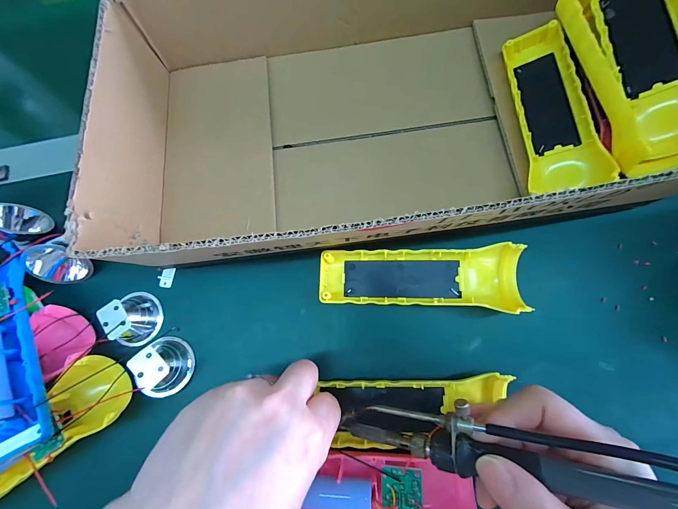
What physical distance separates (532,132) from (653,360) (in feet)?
0.643

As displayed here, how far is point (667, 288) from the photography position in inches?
9.05

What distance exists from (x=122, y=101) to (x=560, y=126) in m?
0.344

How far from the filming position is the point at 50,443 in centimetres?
20.3

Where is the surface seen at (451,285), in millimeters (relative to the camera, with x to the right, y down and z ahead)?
(89, 24, 233)

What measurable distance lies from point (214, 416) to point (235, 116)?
343 millimetres

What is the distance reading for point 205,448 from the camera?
12.8cm

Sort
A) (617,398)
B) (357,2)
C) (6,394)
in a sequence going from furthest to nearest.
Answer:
(357,2) → (617,398) → (6,394)

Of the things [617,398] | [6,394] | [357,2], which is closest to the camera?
[6,394]

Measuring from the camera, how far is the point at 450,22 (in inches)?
10.91

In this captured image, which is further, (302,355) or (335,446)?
(302,355)

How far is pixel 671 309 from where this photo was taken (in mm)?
228

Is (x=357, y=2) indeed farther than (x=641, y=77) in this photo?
Yes

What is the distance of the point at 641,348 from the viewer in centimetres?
22.2

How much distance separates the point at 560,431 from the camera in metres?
0.149

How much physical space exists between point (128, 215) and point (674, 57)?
0.392 meters

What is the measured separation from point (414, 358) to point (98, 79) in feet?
1.016

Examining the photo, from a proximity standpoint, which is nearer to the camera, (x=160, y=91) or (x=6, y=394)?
(x=6, y=394)

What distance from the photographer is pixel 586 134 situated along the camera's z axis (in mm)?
219

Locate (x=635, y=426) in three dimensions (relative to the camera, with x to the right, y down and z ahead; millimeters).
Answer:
(206, 120, 205)

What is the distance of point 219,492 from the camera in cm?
11.9

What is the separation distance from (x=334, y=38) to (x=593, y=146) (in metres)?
0.235

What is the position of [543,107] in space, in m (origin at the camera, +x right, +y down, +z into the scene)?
(0.170, -0.122, 0.246)
